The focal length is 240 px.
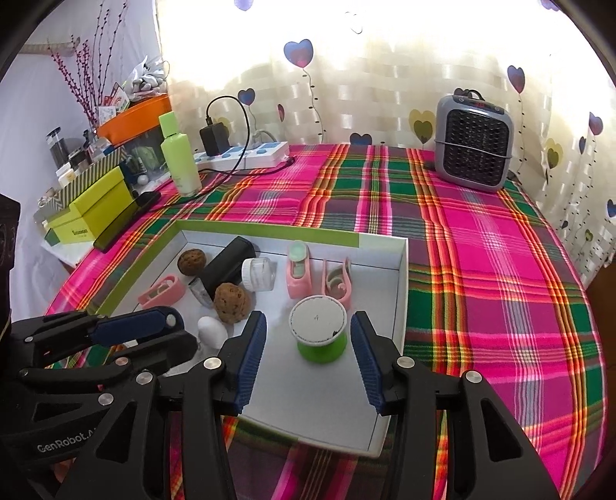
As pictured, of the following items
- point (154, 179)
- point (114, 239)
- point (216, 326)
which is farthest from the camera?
point (154, 179)

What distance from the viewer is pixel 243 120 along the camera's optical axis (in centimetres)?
50.6

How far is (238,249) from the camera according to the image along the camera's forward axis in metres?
0.198

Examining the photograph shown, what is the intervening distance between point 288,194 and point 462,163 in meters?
0.251

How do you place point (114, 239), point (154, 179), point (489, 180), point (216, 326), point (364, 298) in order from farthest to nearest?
point (154, 179)
point (114, 239)
point (489, 180)
point (364, 298)
point (216, 326)

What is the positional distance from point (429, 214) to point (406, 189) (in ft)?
0.202

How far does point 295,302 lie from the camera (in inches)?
7.19

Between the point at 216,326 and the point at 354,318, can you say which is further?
the point at 216,326

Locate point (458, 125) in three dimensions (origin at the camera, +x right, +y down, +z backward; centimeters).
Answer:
(20.0, -17.4, -22.6)

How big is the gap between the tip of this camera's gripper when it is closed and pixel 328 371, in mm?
40

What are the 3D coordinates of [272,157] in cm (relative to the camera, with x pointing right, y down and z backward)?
(-5.8, -17.4, -38.3)

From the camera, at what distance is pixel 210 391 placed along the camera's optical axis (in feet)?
0.203

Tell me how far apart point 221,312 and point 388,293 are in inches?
4.98

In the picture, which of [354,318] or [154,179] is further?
[154,179]

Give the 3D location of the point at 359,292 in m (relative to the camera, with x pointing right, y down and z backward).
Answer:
(0.042, 0.026, -0.180)

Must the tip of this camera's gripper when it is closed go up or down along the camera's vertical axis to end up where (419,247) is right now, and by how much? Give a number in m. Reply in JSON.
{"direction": "up", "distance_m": 0.047}

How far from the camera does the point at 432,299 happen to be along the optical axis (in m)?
0.165

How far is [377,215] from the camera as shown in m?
0.250

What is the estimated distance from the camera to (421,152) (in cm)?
38.5

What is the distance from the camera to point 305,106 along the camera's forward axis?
433 millimetres

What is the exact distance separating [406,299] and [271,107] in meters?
0.514

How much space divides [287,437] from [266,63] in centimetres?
60.4

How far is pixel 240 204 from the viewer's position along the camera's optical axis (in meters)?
0.311

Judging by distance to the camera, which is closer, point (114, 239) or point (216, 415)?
point (216, 415)

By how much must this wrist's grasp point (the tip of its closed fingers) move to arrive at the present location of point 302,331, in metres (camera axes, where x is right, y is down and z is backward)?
(-0.003, 0.005, 0.000)

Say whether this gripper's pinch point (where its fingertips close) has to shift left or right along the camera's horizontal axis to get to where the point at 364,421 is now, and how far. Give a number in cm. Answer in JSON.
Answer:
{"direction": "right", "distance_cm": 3.3}

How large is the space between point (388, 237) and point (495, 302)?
113 mm
